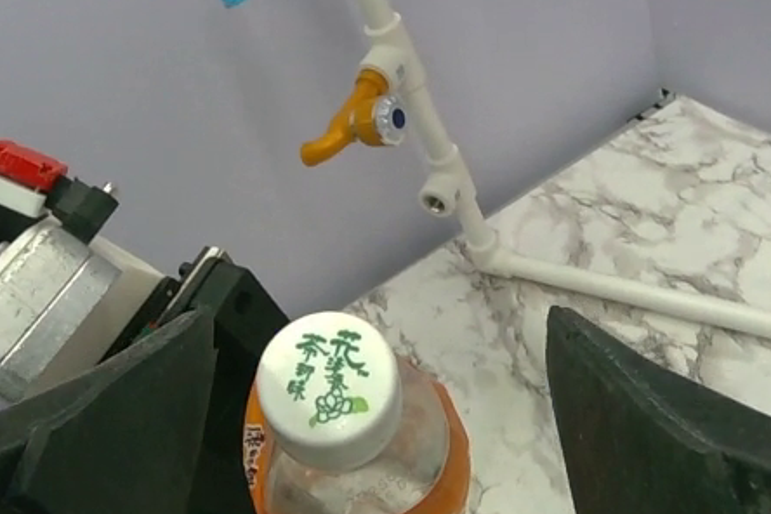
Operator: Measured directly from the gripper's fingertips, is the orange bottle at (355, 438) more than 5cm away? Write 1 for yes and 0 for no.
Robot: 0
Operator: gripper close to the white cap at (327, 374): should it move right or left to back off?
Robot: right
